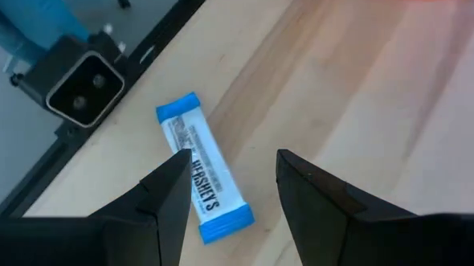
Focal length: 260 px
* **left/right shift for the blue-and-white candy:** Left: 1.8 cm
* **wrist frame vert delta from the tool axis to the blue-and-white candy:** Down: 3.2 cm
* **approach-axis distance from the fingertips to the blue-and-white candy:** 4.4 cm
